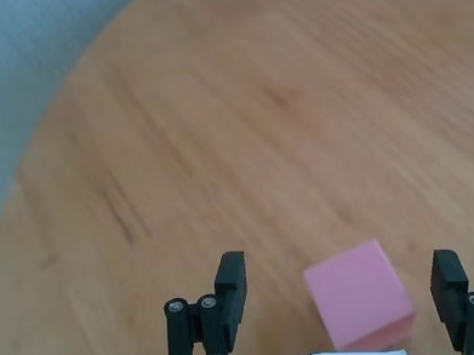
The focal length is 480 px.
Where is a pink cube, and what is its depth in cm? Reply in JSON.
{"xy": [360, 293], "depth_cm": 16.5}
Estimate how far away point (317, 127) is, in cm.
25.0
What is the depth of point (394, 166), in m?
0.230
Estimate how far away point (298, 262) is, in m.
0.208
